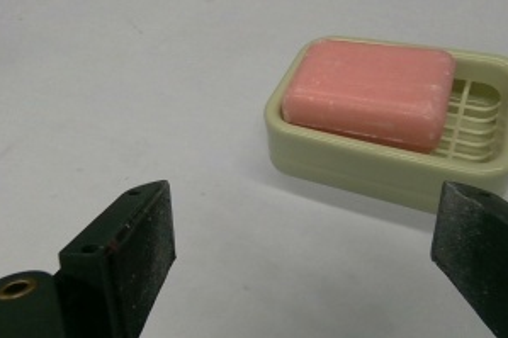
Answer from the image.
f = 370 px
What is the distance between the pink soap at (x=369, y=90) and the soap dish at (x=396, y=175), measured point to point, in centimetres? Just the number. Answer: 4.1
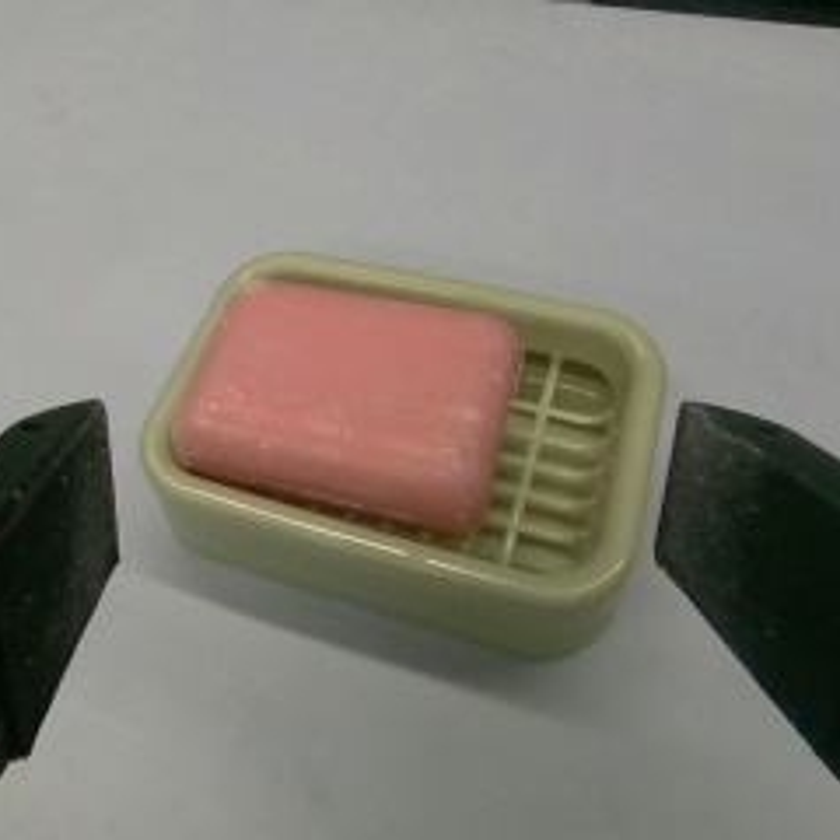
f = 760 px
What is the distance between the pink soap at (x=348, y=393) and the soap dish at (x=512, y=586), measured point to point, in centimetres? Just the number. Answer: 5.6
